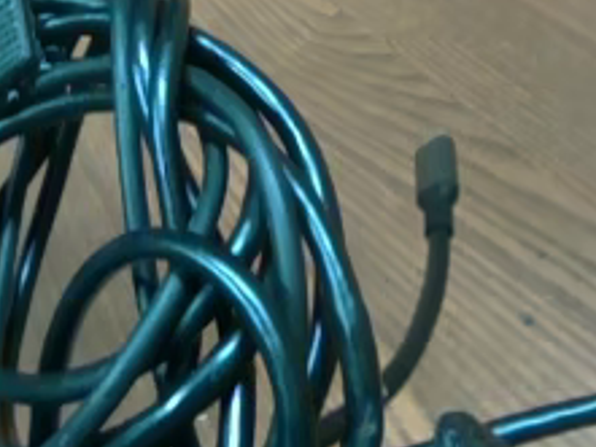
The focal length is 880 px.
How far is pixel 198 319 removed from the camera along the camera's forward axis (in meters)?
0.129

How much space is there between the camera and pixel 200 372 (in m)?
0.126

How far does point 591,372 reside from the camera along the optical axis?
0.369 m

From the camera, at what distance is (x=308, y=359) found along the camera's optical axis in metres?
0.130

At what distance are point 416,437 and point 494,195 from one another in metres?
0.138

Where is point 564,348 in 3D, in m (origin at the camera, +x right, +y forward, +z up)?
(0.108, 0.379, -0.050)

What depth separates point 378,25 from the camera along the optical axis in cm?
57.0

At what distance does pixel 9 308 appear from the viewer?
16.2 centimetres

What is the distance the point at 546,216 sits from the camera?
1.409 ft

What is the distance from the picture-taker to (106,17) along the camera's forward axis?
6.06 inches

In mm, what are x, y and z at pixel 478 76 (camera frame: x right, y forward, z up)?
(103, 512, 86)

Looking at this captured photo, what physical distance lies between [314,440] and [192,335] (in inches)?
0.89

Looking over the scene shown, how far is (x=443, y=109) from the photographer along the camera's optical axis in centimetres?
49.9

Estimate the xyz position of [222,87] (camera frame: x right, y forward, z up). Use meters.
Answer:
(-0.013, 0.141, 0.022)

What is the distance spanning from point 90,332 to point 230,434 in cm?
31.8
